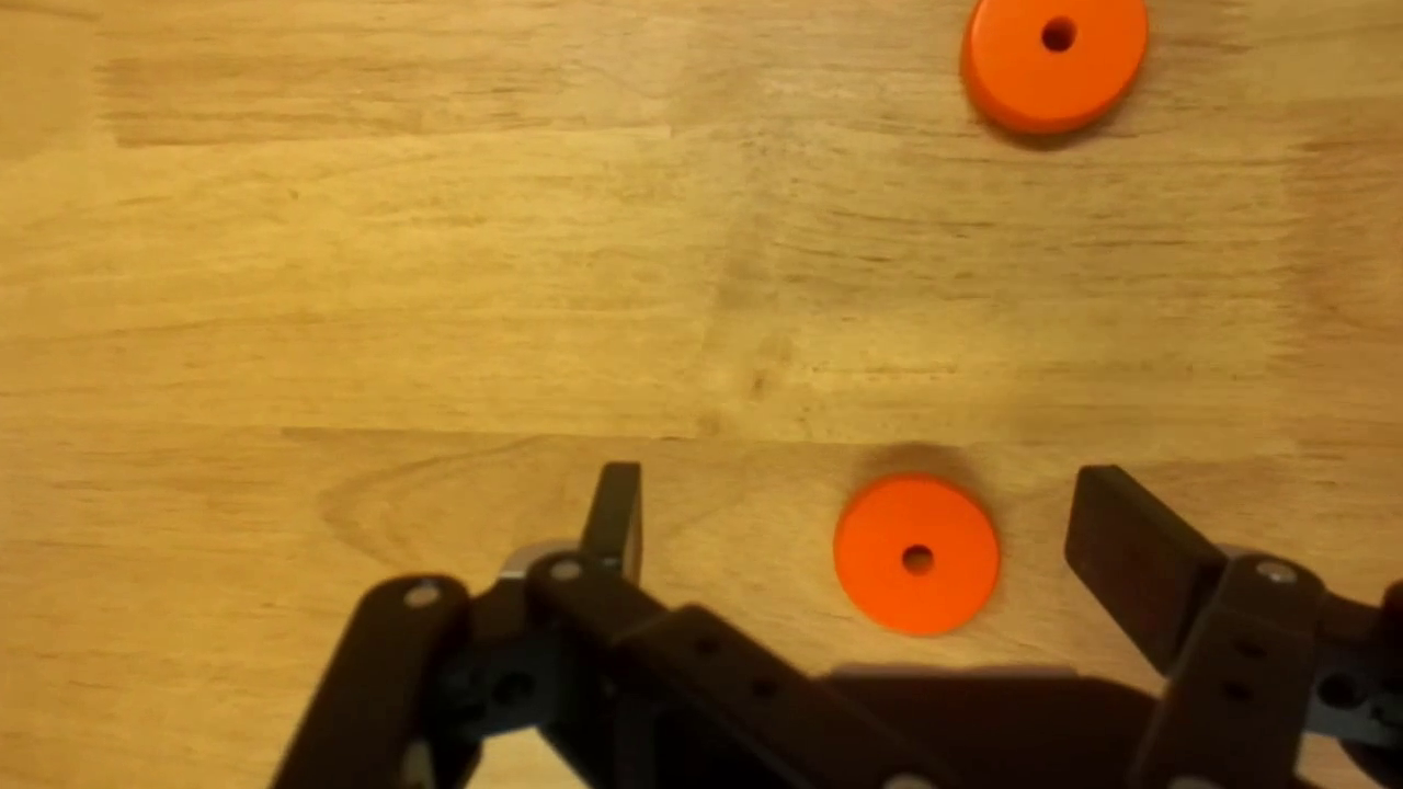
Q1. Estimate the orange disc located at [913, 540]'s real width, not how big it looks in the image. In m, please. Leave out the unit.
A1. 0.037

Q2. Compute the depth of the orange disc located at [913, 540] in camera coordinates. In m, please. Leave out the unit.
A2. 0.180

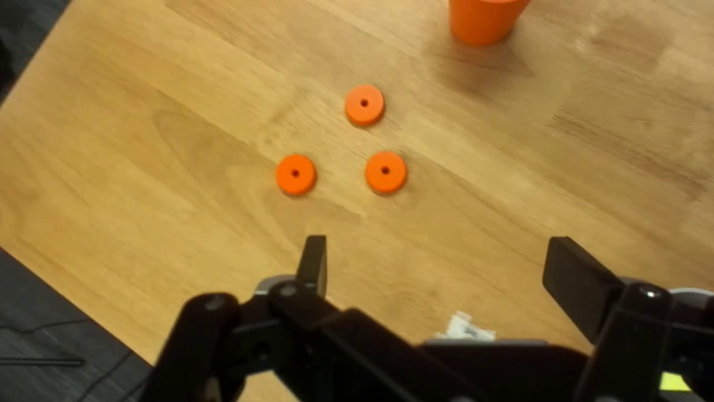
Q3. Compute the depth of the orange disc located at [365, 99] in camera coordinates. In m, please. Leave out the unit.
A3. 0.374

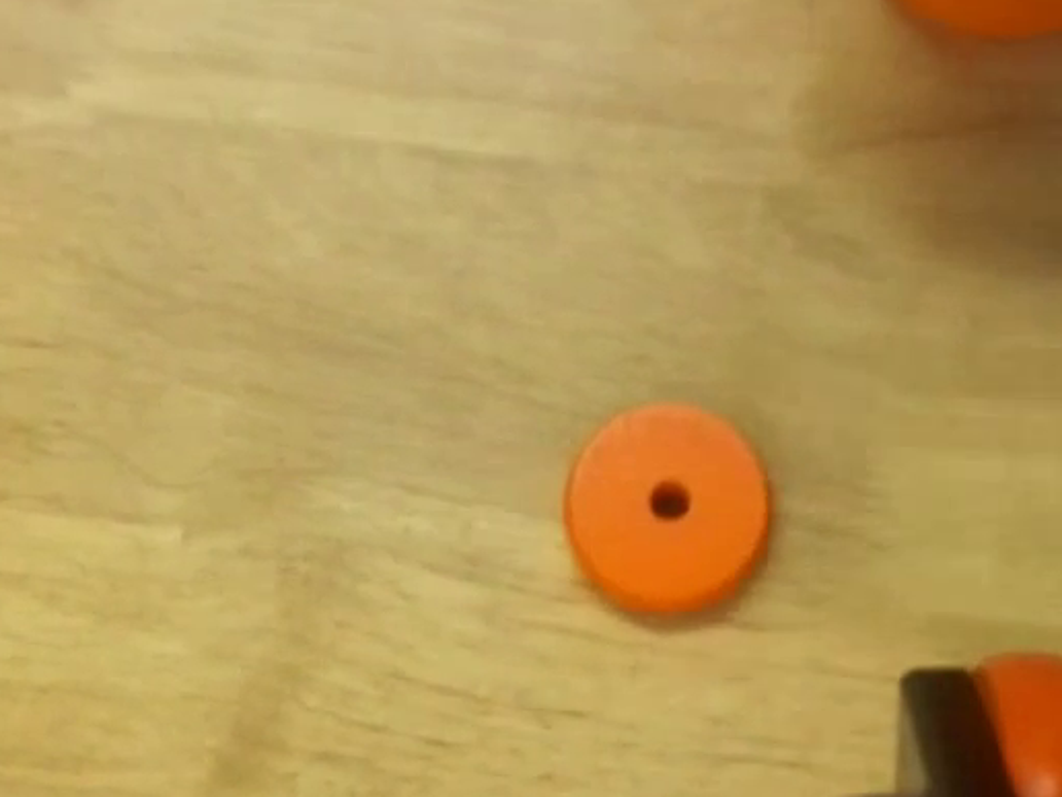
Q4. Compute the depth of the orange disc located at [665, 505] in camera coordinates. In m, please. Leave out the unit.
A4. 0.266

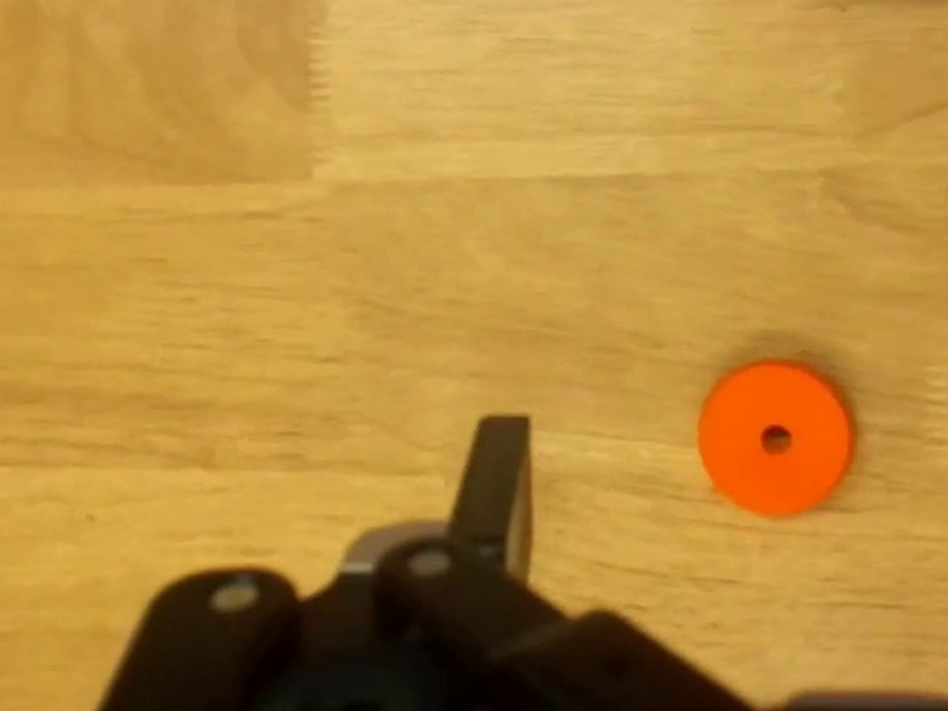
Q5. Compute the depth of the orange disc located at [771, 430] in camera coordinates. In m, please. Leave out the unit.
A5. 0.260

